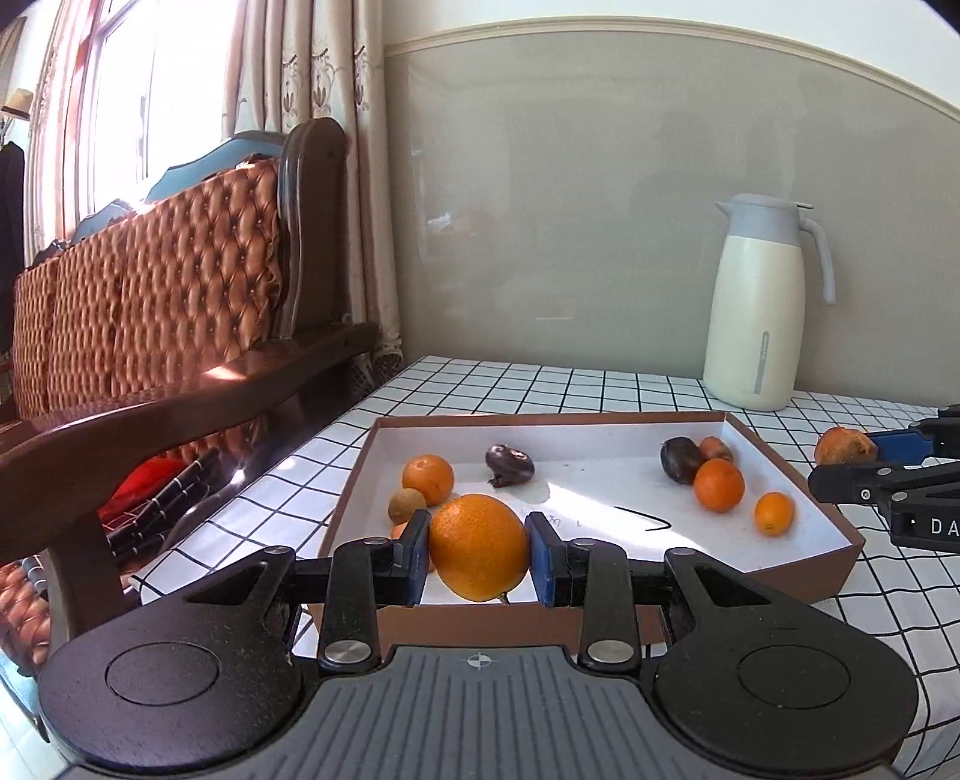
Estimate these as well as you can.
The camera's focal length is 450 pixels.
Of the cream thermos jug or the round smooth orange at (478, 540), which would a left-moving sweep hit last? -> The round smooth orange
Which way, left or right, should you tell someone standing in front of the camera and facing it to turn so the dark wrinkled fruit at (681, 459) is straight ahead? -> Left
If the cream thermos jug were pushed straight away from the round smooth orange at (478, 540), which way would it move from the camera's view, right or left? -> Right
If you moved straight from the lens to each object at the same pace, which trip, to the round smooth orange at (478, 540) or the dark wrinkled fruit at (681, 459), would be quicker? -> The round smooth orange
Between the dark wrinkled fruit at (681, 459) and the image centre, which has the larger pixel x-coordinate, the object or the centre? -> The object
